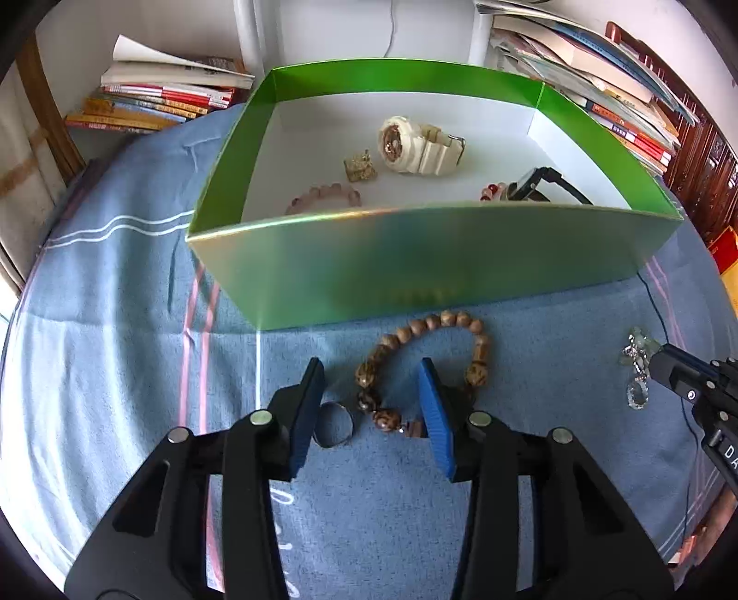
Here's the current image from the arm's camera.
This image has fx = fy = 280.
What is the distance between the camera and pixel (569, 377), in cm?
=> About 12 centimetres.
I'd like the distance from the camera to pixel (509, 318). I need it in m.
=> About 0.14 metres.
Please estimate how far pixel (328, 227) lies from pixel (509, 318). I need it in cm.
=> About 11 centimetres.
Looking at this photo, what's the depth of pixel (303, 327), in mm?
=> About 139 millimetres.
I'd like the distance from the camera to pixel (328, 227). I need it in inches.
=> About 3 inches.
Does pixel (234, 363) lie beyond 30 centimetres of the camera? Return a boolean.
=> False
